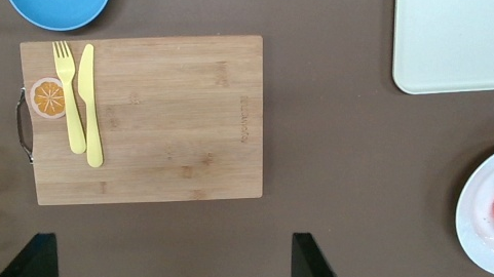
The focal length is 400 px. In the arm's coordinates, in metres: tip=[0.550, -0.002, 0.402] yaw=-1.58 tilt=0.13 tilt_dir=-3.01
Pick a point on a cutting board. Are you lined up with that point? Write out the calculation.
Cutting board: pixel (180, 100)
Where the gripper would land: (187, 75)
Gap right in the image ~ -0.011 m
Gap up in the image ~ -0.034 m
Image right, in the arm's axes = (cos(yaw), sin(yaw)) = (cos(-1.58), sin(-1.58)) = (-0.009, -1.000)
Image up, in the arm's axes = (-sin(yaw), cos(yaw)) = (1.000, -0.009)
Move = gap right * image right + gap up * image up = -0.011 * (-0.009, -1.000) + (-0.034) * (1.000, -0.009) = (-0.034, 0.011) m
Goal = tip + move = (0.550, -0.002) + (-0.034, 0.011) = (0.516, 0.009) m
Distance to move = sqrt((-0.034)**2 + 0.011**2) = 0.036 m
Lined up (within 0.02 m)? 0.036 >= 0.02, so no
